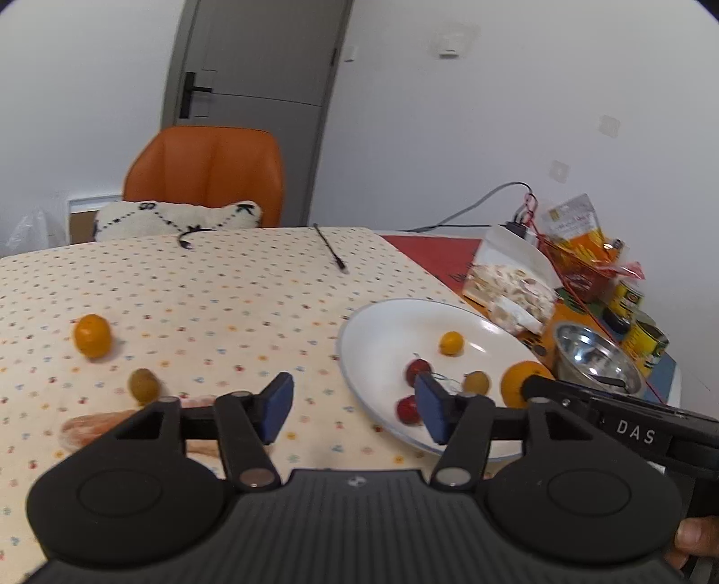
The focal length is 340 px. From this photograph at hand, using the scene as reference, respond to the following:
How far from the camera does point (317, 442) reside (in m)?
0.221

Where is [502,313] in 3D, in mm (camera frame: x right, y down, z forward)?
(194, 18, 416)

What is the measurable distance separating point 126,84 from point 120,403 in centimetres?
160.5

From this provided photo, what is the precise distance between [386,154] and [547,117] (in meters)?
0.720

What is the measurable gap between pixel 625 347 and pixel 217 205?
0.991m

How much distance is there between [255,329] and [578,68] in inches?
39.15

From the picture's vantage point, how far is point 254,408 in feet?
0.342

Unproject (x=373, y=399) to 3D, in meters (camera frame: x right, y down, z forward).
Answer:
(0.014, 0.078, 0.255)

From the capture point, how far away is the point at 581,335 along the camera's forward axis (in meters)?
0.367

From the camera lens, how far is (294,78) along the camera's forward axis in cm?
144.4

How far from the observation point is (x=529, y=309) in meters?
0.426

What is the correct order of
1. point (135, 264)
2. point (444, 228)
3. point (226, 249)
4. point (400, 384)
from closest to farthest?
point (400, 384)
point (135, 264)
point (226, 249)
point (444, 228)

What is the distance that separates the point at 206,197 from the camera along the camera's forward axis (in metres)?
0.857

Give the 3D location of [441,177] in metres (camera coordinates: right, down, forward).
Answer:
(0.297, -0.424, 1.081)

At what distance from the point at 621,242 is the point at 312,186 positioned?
162.1 cm

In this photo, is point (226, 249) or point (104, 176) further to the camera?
point (104, 176)

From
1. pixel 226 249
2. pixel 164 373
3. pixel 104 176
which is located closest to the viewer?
pixel 164 373

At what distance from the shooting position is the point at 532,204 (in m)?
0.803

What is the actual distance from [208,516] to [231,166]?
3.093ft

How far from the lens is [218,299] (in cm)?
34.9

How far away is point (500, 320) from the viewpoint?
0.417 m

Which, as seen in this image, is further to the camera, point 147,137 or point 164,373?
point 147,137

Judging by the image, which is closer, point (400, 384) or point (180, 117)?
point (400, 384)
